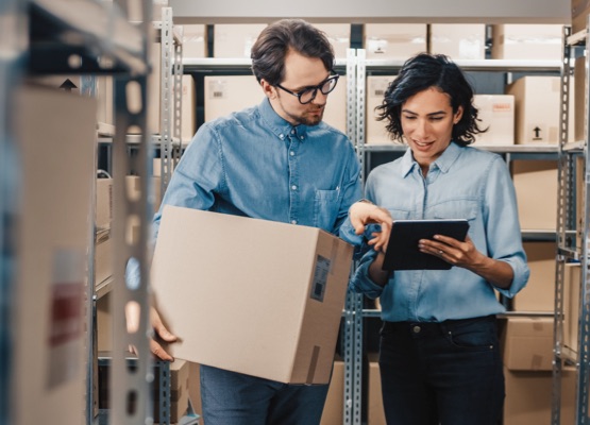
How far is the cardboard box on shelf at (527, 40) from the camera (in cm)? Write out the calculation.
Edges: (493, 42), (562, 42)
Actual size ≈ 33.8 cm
Apparent size = 562 − 493 = 69 px
Focal length ≈ 740 px
Depth = focal length × actual size ÷ apparent size = 740 × 33.8 ÷ 69 = 362.5 cm
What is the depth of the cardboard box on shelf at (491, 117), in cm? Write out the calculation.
Edges: (493, 94), (493, 146)
Actual size ≈ 24.9 cm
Apparent size = 146 − 94 = 52 px
Depth = focal length × actual size ÷ apparent size = 740 × 24.9 ÷ 52 = 354.3 cm
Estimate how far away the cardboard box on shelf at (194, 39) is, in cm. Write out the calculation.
Edges: (194, 24), (194, 58)
Actual size ≈ 16.3 cm
Apparent size = 58 − 24 = 34 px
Depth = focal length × actual size ÷ apparent size = 740 × 16.3 ÷ 34 = 354.8 cm
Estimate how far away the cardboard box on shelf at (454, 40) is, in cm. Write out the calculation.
Edges: (431, 42), (485, 42)
Actual size ≈ 26.0 cm
Apparent size = 485 − 431 = 54 px
Depth = focal length × actual size ÷ apparent size = 740 × 26.0 ÷ 54 = 356.3 cm
